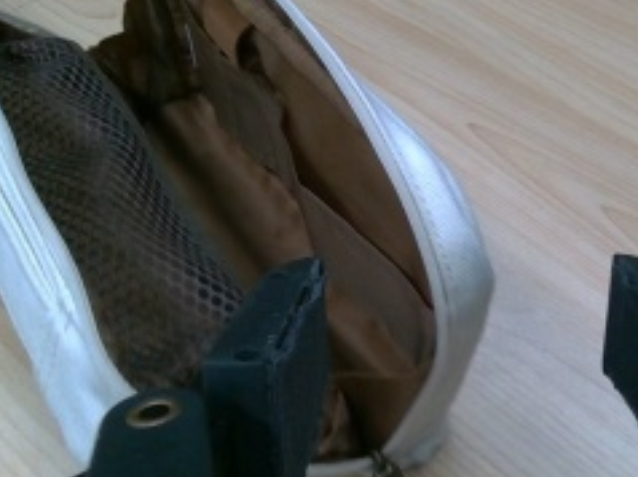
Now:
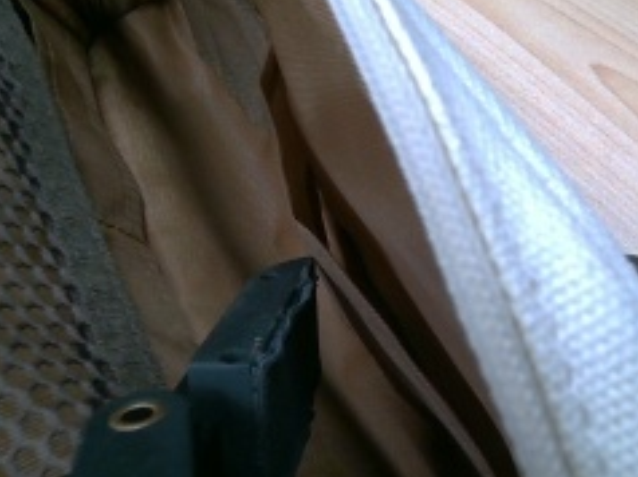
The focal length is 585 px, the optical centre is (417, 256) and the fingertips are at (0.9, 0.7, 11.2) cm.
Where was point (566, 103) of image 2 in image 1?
[452, 145]
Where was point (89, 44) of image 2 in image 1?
[137, 121]
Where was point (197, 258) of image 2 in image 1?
[225, 251]
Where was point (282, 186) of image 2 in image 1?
[284, 197]
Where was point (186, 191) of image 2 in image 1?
[211, 211]
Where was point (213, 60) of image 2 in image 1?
[231, 128]
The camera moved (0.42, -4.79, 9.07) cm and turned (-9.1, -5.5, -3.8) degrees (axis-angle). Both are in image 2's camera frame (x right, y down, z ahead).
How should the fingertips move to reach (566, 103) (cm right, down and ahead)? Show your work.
Match in image 1: (452, 145)
Lens distortion: small
Without the rotation = (452, 145) rotated by (9.1, 5.5, 3.8) degrees = (523, 48)
Shift in y = 48 - 103 = -55 px
Pixels from centre = 48 - 256 = -208 px
Depth = (focal length × move down - pixels from centre × move ahead) / shift = (585 × (-4.79) - (-208) × 9.07) / (-55) = (-2802.15 - (-1886.56)) / (-55) = -915.59 / (-55) = 16.6 cm
Right of the camera = (x - centre x) × depth / focal length = (566 - 417) × 16.6 / 585 = 4.2 cm
Down from the camera = (y - centre y) × depth / focal length = (103 - 256) × 16.6 / 585 = -4.3 cm
From the fingertips = (right, down, depth) - fingertips = (4.2, -4.3, 16.6) - (0.9, 0.7, 11.2) = (3.3, -5.0, 5.4) cm
If I closed now, would that point be between the fingertips? no
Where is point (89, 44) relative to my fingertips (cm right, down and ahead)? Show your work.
Match in image 1: (137, 121)
Lens distortion: small
Without the rotation = (137, 121) rotated by (9.1, 5.5, 3.8) degrees = (203, 9)
Shift in x = 203 - 89 = 114 px
Pixels from centre = 203 - 417 = -214 px
Depth = (focal length × move right - pixels from centre × move ahead) / shift = (585 × 0.42 - (-214) × 9.07) / 114 = (245.7 - (-1940.98)) / 114 = 2186.68 / 114 = 19.2 cm
Right of the camera ≈ -10.9 cm
Down from the camera ≈ -7.1 cm
From the fingertips = (right, down, depth) - fingertips = (-10.9, -7.1, 19.2) - (0.9, 0.7, 11.2) = (-11.8, -7.8, 8.0) cm
If I closed now, would that point be between the fingertips? no
